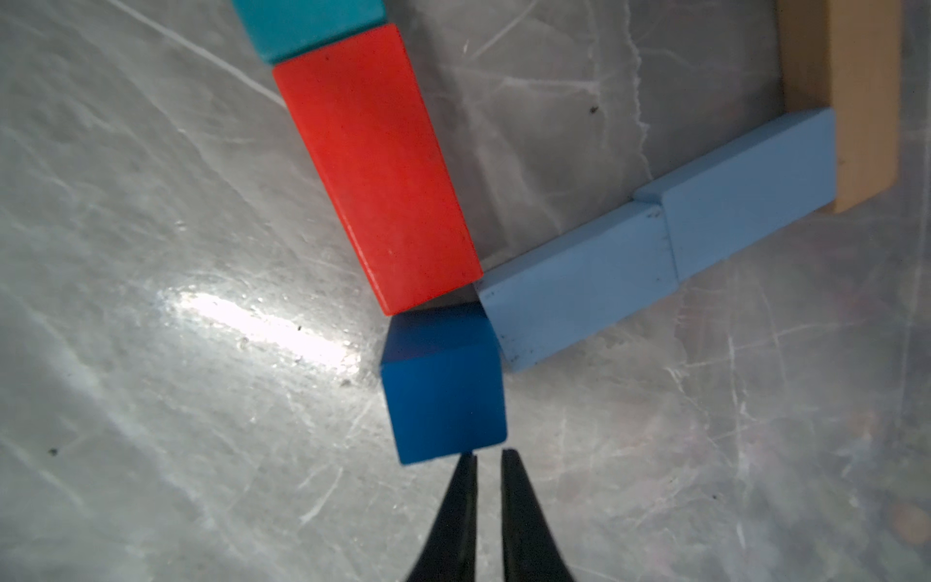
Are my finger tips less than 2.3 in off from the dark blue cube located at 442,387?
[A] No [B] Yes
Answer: B
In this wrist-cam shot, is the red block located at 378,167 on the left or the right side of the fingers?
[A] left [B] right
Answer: A
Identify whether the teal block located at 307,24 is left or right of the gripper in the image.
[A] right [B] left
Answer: B
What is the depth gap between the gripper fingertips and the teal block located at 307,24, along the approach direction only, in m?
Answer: 0.024 m.
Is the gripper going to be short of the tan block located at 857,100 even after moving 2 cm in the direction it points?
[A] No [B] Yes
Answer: B
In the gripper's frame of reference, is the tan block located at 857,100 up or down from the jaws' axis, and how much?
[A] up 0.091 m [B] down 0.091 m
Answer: A
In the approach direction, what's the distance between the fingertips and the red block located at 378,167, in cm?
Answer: 2.1 cm.
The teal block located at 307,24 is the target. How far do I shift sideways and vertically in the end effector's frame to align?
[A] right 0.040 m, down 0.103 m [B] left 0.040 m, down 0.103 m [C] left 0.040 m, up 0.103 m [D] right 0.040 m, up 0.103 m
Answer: C
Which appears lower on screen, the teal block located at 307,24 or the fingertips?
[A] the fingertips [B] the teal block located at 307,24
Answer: A
